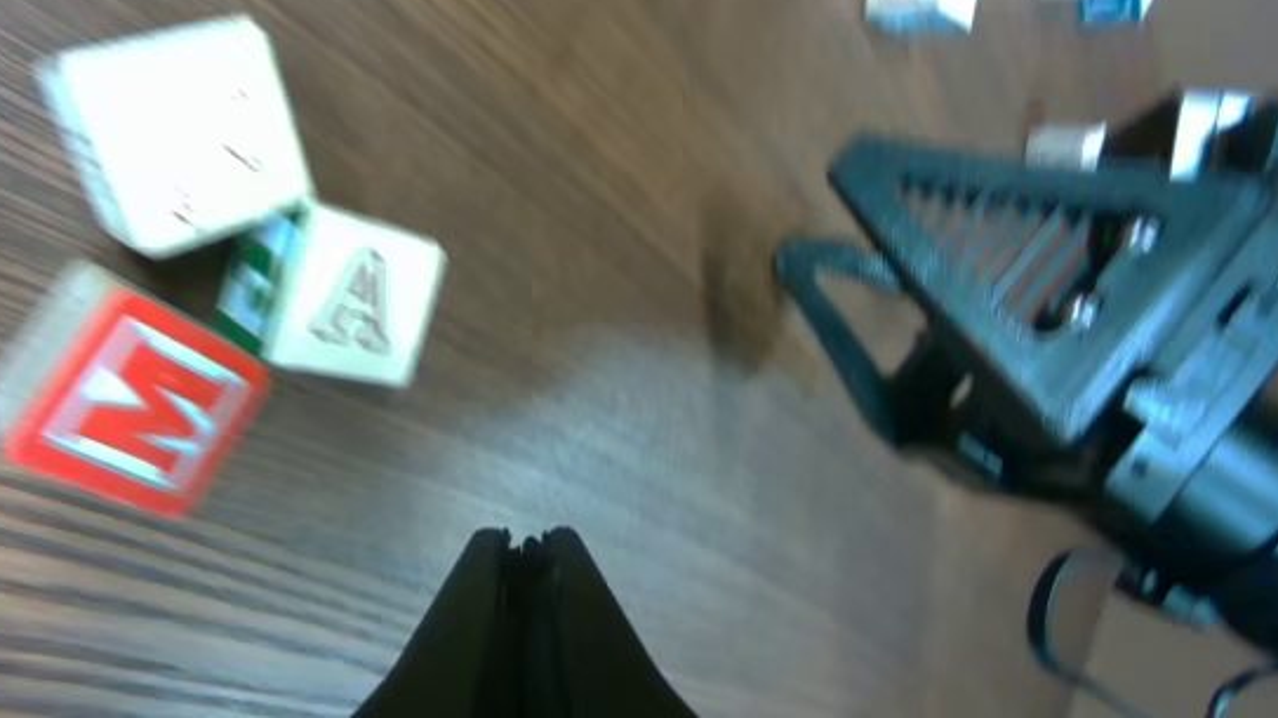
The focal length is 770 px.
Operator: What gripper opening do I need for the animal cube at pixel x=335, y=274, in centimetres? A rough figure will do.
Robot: 4 cm
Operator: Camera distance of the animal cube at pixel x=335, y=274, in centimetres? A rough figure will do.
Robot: 14 cm
